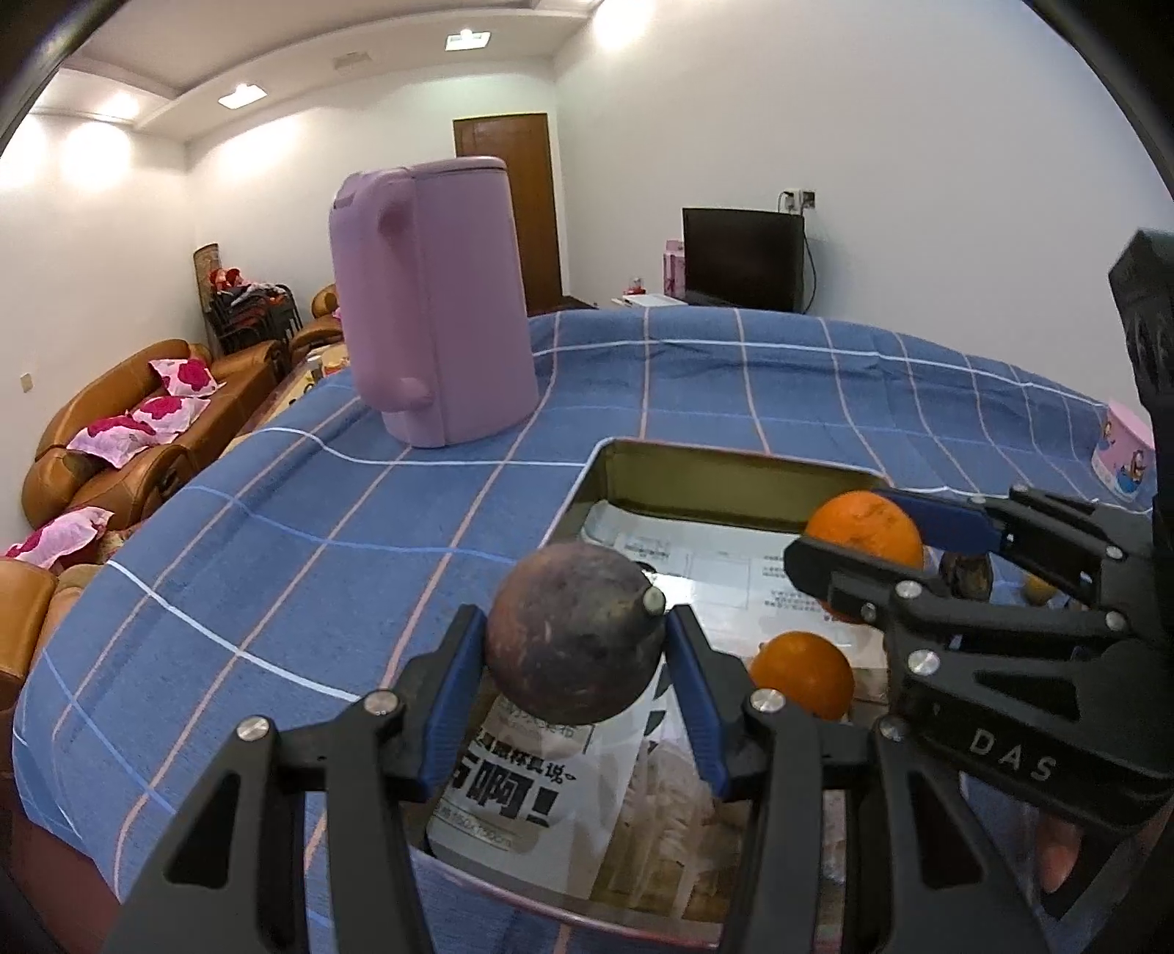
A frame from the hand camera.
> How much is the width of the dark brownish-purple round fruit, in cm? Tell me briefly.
Roughly 4.4 centimetres.
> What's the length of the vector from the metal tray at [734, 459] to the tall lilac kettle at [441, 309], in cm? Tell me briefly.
Somewhere around 21.6 centimetres.
